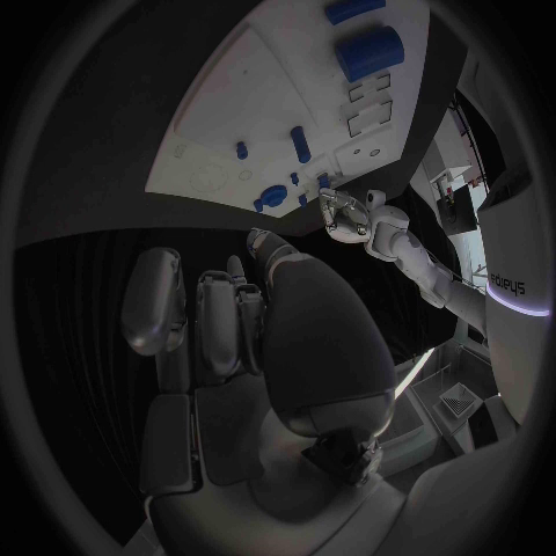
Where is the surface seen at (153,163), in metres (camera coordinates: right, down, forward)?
(-0.160, -0.121, 0.147)

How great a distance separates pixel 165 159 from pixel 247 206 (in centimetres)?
22.3

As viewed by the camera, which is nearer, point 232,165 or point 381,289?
point 232,165

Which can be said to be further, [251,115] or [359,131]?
[359,131]

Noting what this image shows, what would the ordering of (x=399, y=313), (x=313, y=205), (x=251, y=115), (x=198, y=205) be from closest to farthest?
(x=251, y=115) → (x=198, y=205) → (x=313, y=205) → (x=399, y=313)

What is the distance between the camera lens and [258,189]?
303 mm

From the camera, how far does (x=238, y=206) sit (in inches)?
13.57

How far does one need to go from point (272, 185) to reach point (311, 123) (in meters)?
0.16

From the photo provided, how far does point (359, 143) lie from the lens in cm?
21.1

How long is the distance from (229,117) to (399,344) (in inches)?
56.32

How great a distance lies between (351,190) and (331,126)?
30.4cm

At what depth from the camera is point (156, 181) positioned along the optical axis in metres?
0.17

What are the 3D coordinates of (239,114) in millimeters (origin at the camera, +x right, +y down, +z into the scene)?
(-36, -134, 123)

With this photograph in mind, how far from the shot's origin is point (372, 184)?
0.41 metres

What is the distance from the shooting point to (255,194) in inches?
12.49

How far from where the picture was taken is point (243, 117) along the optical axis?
0.13m

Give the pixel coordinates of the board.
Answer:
[255,94]

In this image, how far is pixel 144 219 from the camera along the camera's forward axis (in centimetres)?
23.9
